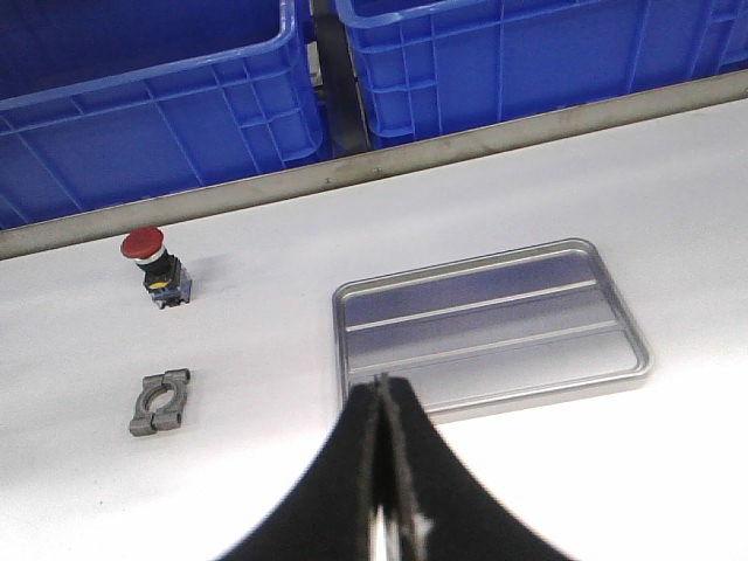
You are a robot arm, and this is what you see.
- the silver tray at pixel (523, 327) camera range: 46.0 centimeters
